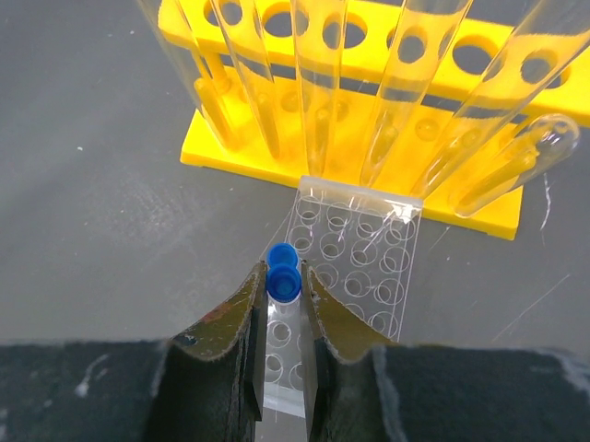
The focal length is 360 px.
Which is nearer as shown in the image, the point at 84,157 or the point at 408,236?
the point at 408,236

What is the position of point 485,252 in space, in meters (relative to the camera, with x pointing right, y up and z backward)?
(0.126, -0.019, -0.238)

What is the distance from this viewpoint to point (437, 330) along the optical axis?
0.228 metres

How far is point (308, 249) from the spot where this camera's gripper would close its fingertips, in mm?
91

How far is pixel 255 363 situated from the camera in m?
0.086

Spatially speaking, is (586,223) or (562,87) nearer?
(562,87)

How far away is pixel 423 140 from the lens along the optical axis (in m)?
0.242

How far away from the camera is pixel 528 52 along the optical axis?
0.106m

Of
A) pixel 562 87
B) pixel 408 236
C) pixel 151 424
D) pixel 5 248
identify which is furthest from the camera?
pixel 5 248

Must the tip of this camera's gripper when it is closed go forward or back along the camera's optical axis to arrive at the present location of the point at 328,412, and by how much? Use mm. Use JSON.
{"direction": "back", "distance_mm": 89}

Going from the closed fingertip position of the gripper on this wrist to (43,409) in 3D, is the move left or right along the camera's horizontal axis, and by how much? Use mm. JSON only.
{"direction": "left", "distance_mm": 18}

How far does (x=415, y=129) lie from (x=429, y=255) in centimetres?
8.6

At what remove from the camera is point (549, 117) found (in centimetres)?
14.3

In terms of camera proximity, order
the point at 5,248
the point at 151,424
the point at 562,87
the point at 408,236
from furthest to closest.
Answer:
the point at 5,248
the point at 408,236
the point at 562,87
the point at 151,424

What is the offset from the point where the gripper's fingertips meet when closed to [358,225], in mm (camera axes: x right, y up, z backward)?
(44, 19, -83)

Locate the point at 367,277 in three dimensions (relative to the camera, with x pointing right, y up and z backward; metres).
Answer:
(0.046, -0.034, -0.230)

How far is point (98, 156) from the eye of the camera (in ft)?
0.884

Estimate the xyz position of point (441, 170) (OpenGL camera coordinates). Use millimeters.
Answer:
(77, 28, -189)

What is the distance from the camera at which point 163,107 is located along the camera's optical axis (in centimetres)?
27.6

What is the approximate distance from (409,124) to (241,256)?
14.6 cm

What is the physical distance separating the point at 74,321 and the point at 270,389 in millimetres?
146

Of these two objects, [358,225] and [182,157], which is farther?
[182,157]

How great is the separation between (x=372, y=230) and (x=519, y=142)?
9.6cm

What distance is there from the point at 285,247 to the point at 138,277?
141mm

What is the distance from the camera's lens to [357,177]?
0.239m

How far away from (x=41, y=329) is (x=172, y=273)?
0.097 metres

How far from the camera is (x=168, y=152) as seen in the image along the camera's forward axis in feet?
0.876
